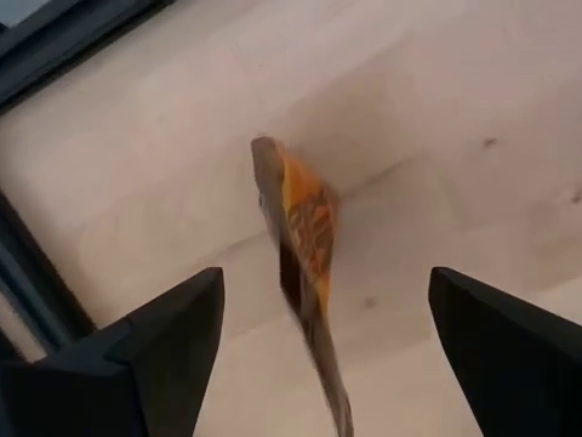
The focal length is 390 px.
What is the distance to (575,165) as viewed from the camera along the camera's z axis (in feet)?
0.601

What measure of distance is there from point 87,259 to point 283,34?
154 millimetres

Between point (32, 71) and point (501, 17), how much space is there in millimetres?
209

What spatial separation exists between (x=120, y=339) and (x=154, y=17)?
0.535 feet

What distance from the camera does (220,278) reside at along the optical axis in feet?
0.328

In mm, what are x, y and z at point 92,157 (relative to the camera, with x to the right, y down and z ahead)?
(-100, -31, 198)

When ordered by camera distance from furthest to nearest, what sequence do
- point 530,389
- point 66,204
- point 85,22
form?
point 66,204 > point 85,22 > point 530,389

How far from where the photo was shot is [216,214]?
201 mm

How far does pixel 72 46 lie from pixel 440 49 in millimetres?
164

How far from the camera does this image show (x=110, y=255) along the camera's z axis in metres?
0.211

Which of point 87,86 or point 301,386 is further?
point 301,386

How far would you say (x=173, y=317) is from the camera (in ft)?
0.241

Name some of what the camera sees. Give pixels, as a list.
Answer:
- orange packet (304, 237)

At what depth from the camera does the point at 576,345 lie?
63 mm

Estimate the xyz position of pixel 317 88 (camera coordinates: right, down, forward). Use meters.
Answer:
(0.012, -0.060, 0.182)

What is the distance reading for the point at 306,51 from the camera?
0.178 m

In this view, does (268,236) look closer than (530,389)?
No

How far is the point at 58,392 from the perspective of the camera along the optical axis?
0.043 meters
